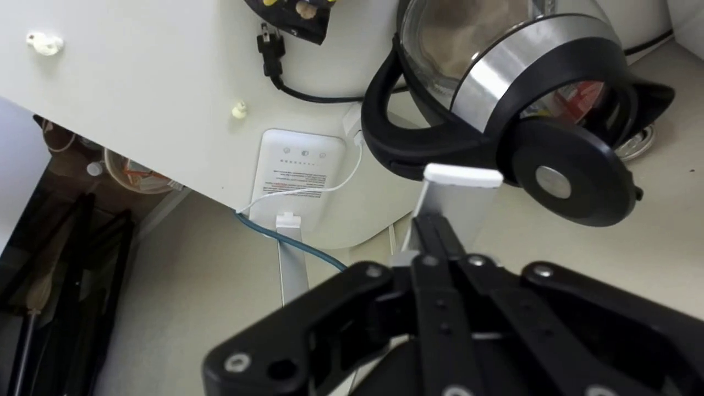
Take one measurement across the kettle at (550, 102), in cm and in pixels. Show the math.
Real size ≈ 22.8 cm
Edges: (386, 59), (644, 127)
Apparent size = √((644 − 386)² + (127 − 59)²) = 267 px
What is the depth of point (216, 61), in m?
0.429
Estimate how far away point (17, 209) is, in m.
0.900
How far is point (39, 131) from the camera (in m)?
0.941
